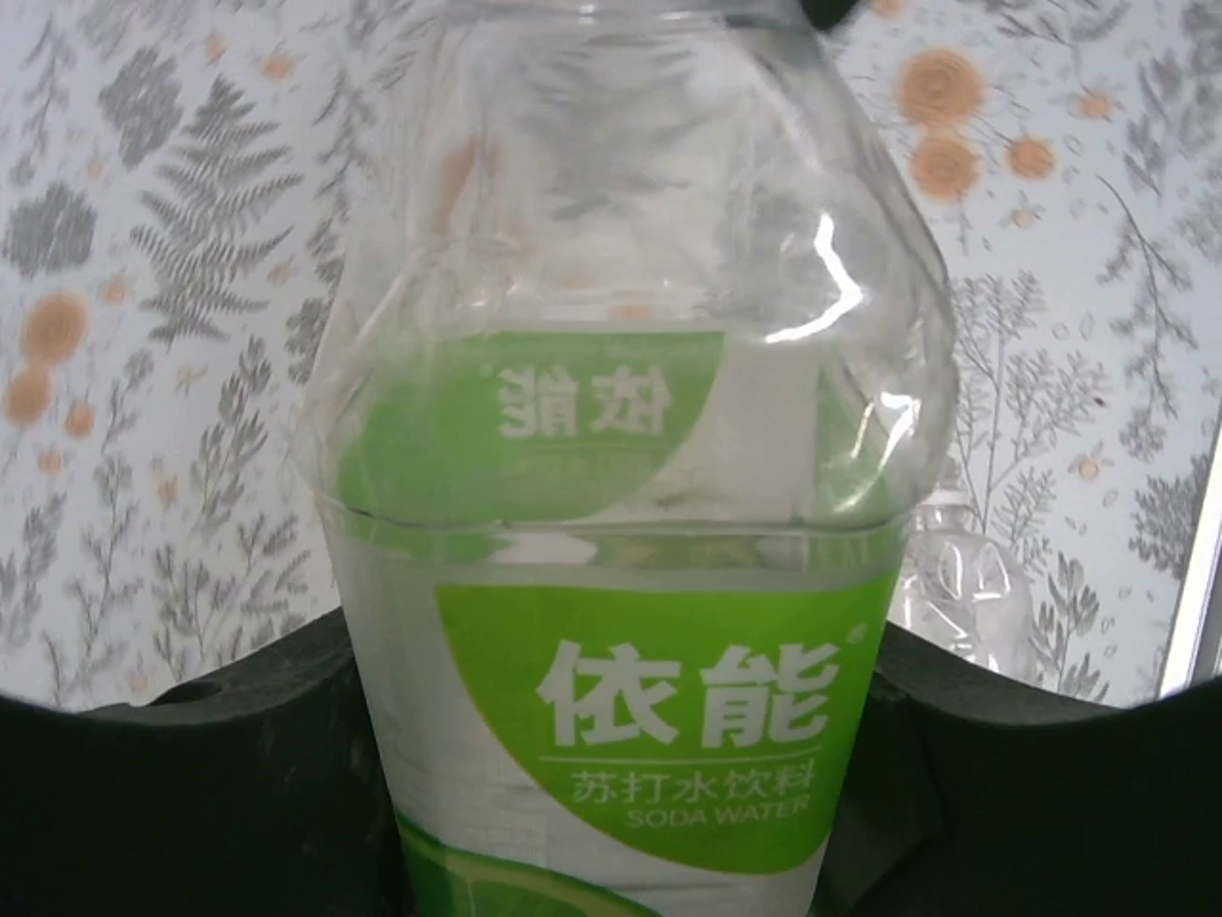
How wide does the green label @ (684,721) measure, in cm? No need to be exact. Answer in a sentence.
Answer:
The real width of the green label @ (684,721) is roughly 4 cm.
